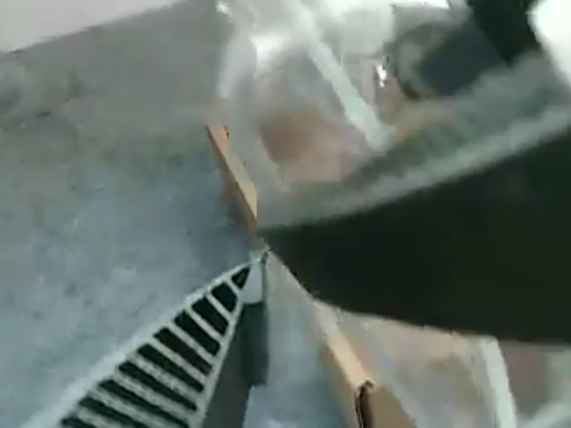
How far away from the viewer does the surface at (x=32, y=324) sit? Answer: About 12.2 inches.
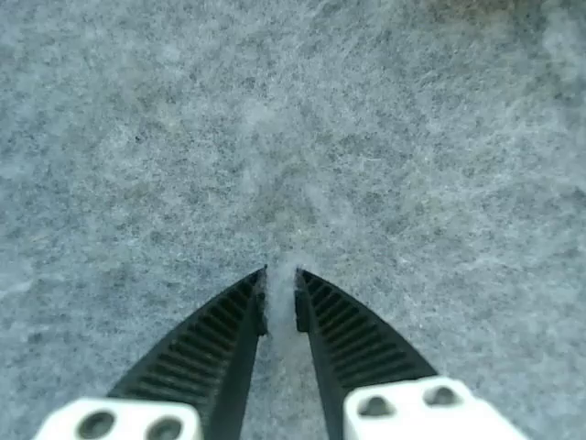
How far away from the viewer does the surface at (x=145, y=142) sit? Answer: About 5.6 inches.
